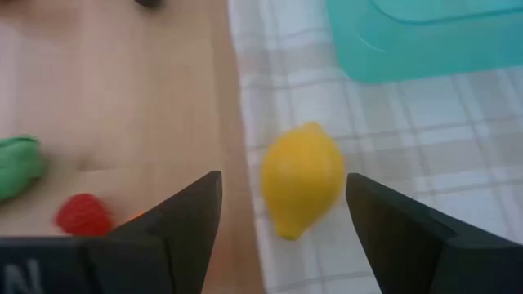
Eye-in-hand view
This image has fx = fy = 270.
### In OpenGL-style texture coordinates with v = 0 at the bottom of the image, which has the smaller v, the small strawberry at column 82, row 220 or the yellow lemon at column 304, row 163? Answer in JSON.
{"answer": "the small strawberry"}

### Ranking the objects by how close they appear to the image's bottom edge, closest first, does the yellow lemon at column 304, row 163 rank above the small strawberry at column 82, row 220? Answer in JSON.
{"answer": "no"}

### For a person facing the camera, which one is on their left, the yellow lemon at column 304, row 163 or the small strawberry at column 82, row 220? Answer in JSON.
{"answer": "the yellow lemon"}

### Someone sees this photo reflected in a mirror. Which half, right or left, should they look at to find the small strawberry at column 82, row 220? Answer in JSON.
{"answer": "right"}

